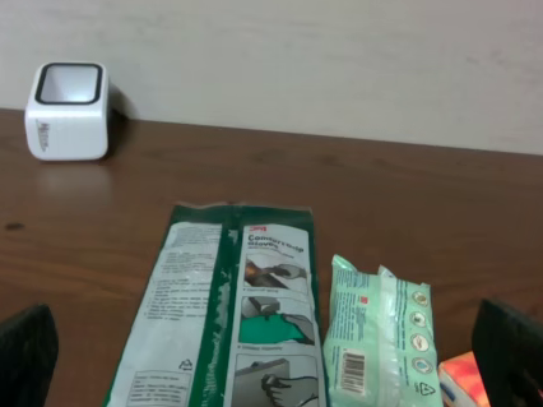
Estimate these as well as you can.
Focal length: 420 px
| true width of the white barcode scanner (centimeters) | 9 |
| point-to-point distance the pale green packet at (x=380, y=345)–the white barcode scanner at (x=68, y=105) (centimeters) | 41 |
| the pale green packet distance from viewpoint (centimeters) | 28 |
